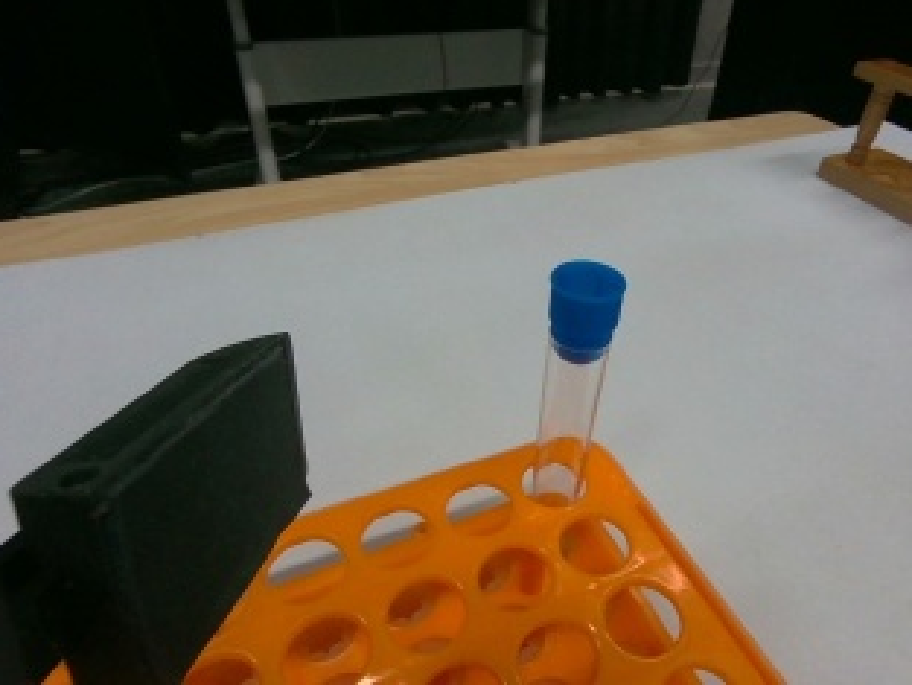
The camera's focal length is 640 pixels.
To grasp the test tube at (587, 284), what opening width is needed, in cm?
1.5

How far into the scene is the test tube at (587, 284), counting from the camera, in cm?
13.9

